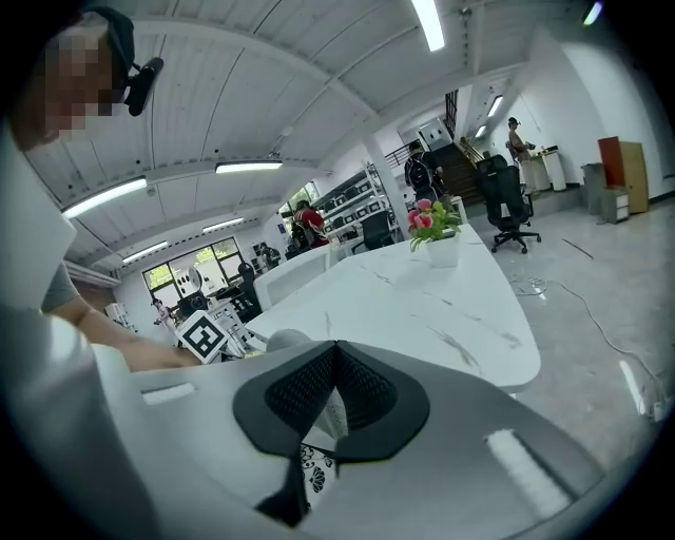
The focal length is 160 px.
[request] Give me the direct distance from point [393, 199] to the flower pot at [432, 228]. I need it in m.
[reply] 3.10
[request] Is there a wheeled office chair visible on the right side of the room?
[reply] Yes, a black wheeled office chair is visible there.
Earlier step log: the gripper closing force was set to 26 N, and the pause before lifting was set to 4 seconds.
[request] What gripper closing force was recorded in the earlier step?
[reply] The recorded gripper closing force was 26 N.
[request] what depth is point [393, 199] at
I need it in m.
[reply] 2.99
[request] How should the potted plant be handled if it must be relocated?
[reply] It should be grasped gently by its pot and kept upright, so that the blooms and leaves are not crushed.
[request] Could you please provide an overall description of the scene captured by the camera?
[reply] The photograph shows a bright indoor workspace with a white ceiling, strip lights and several people in the background. A white table with a marble-like pattern stands in front of the gripper, surrounded by office furniture and shelving. A person wearing headgear is close to the camera on the left.
